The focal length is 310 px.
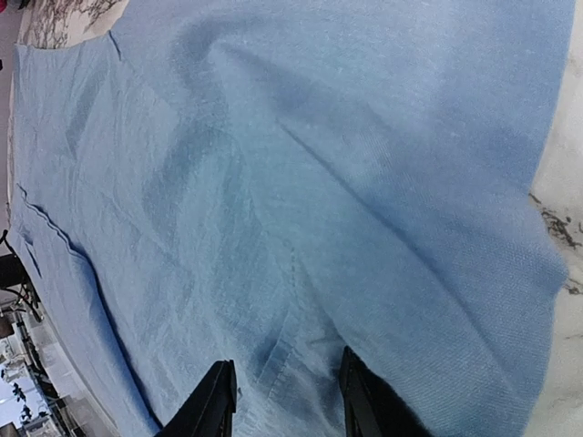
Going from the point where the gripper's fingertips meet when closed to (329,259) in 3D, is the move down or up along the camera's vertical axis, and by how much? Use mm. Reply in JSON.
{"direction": "up", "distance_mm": 39}

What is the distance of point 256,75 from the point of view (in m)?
0.096

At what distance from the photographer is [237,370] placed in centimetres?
11.7

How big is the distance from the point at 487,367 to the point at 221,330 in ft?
0.319

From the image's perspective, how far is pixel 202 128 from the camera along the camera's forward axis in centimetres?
11.4

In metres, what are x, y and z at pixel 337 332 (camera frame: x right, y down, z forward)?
(0.017, 0.036, 0.092)

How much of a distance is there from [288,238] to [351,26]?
0.067 metres

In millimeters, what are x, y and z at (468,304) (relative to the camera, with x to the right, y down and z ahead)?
(49, 23, 71)

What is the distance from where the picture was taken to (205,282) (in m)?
0.123

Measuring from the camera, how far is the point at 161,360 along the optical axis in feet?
0.503

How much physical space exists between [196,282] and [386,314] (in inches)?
3.10

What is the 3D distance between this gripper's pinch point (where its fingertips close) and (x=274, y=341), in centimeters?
1.5

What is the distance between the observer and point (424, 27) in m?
0.067

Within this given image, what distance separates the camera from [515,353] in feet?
0.208

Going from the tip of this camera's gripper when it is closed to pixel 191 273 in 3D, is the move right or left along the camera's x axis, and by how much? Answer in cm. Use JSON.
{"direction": "left", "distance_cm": 4.0}

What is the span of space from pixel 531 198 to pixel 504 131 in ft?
0.058

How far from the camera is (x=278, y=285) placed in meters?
0.103

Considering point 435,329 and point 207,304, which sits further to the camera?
point 207,304

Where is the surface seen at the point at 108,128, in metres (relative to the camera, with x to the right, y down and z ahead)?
(-0.102, -0.051, 0.159)

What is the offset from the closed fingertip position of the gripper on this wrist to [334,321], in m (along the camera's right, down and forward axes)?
(0.014, -0.019, -0.001)

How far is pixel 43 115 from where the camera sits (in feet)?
0.820

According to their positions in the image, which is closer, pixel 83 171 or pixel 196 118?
pixel 196 118

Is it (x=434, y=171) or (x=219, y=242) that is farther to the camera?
(x=219, y=242)

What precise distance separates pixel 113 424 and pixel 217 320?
35.1cm

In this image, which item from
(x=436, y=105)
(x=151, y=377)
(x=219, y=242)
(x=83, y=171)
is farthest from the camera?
(x=83, y=171)

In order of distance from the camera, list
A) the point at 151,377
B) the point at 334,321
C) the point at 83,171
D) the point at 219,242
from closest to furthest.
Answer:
the point at 334,321 → the point at 219,242 → the point at 151,377 → the point at 83,171

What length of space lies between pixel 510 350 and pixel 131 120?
18.3 centimetres
